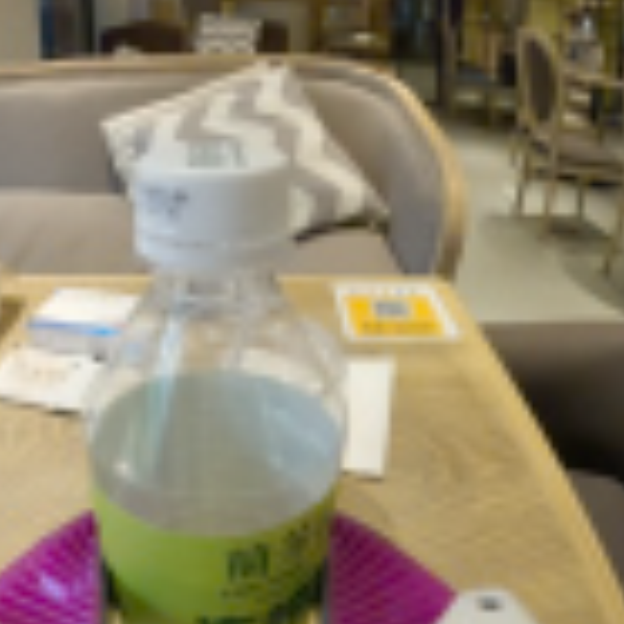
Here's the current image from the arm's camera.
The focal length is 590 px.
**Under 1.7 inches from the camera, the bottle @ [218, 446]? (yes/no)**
no

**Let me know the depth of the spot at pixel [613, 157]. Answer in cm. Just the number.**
259.7

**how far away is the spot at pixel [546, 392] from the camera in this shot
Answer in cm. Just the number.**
67.2

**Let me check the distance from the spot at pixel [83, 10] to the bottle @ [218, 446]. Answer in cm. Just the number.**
463.0

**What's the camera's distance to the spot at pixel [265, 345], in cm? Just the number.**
9.6

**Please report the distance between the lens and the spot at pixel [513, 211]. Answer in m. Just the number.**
3.066

